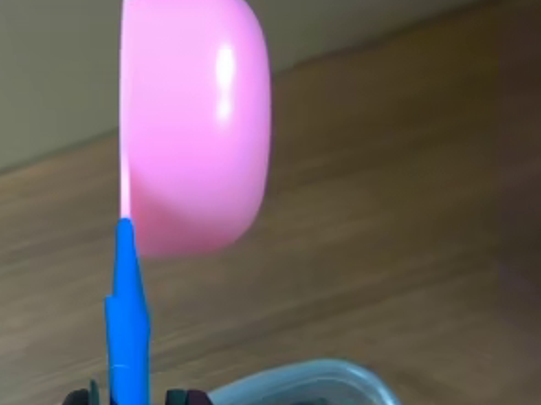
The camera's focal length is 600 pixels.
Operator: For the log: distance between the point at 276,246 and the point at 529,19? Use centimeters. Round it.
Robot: 36 cm
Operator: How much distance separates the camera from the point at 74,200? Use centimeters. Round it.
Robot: 51 cm
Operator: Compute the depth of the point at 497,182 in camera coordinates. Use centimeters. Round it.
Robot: 54 cm
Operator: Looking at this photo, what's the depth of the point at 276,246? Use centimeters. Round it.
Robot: 50 cm
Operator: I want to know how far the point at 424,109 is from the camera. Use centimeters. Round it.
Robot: 58 cm
